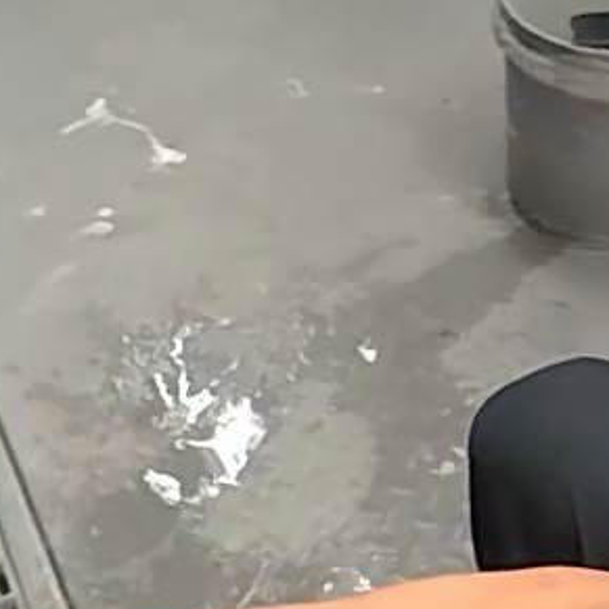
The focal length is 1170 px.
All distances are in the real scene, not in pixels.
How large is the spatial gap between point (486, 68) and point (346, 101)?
0.200 metres

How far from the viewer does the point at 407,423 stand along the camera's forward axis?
1.160m

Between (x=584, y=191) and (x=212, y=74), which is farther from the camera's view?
(x=212, y=74)

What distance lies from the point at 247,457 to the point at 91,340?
0.820 ft

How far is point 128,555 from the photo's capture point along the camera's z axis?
1052mm

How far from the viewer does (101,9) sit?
1769 mm

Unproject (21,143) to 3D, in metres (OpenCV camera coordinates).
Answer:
(-0.376, -0.215, 1.595)

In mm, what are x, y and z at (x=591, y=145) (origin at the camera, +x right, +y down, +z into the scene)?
(311, -172, 1253)

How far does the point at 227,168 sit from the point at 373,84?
0.247 metres

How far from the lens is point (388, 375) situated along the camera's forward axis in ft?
3.959

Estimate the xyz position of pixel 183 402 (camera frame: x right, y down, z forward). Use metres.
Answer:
(-0.125, 0.102, 1.229)

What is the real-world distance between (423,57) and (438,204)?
30.0cm

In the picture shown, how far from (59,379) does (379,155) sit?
587mm

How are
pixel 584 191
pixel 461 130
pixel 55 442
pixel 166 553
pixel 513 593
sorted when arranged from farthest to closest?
pixel 461 130
pixel 584 191
pixel 55 442
pixel 166 553
pixel 513 593

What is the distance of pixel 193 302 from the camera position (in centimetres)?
130.9

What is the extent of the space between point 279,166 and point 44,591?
29.00 inches

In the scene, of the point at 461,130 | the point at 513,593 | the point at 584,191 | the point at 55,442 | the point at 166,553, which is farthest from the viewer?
the point at 461,130

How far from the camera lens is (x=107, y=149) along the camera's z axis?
1592 millimetres

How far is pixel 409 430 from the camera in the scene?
1.153m

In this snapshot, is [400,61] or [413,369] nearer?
[413,369]

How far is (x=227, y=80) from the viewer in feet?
5.453

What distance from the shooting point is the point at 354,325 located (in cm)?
125.6

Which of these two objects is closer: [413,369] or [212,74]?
[413,369]
